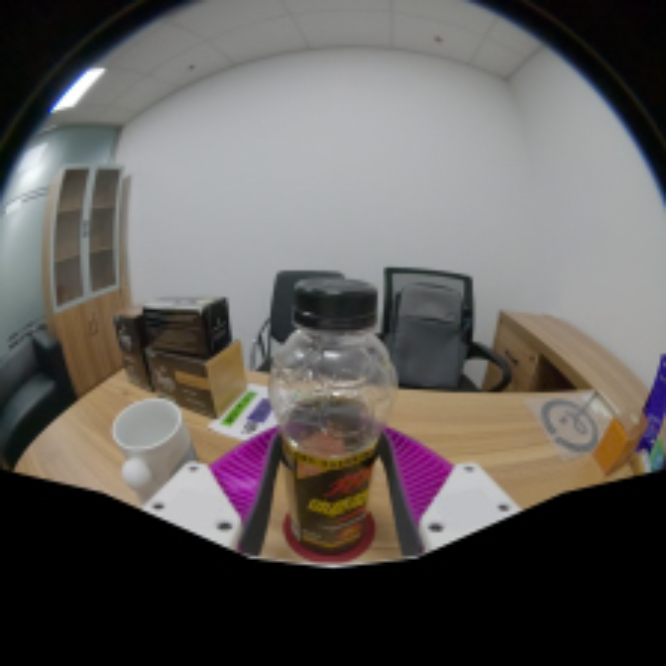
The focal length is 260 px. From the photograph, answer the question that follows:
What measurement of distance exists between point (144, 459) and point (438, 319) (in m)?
1.03

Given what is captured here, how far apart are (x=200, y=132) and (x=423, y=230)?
177.3 cm

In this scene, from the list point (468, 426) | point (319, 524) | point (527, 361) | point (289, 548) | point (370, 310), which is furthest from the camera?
point (527, 361)

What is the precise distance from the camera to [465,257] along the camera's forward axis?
134.8 cm

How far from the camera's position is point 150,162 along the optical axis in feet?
4.58

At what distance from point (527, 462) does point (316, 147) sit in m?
1.69

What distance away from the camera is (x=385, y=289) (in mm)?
1142

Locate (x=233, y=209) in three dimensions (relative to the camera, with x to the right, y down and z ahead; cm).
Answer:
(-66.1, -79.6, 147.1)

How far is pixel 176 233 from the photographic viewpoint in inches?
62.26

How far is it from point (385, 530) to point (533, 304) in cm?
175.0

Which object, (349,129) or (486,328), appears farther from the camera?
(486,328)

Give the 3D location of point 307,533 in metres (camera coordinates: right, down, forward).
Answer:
(-0.021, 0.161, 0.159)

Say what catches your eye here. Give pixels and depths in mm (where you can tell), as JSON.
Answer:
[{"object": "plain white wall", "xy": [358, 150], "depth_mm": 1240}, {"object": "long ceiling light", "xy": [78, 90]}, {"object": "pale wooden desk", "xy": [521, 441], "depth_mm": 290}, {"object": "wooden cabinet", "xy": [87, 254]}]

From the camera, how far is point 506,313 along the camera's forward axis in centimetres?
101.5

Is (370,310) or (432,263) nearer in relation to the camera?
(370,310)

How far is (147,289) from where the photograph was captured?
1782mm

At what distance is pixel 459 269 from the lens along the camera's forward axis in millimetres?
1378

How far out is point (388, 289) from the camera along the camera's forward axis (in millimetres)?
1137
